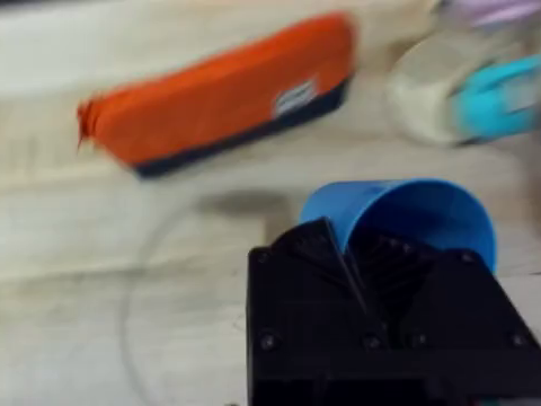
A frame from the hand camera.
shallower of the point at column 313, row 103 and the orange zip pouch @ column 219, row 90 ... the orange zip pouch @ column 219, row 90
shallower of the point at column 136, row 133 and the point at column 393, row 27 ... the point at column 136, row 133
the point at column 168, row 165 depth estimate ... 37.0 cm
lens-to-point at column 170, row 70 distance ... 39.9 cm
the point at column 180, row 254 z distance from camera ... 38.0 cm
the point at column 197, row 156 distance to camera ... 37.3 cm
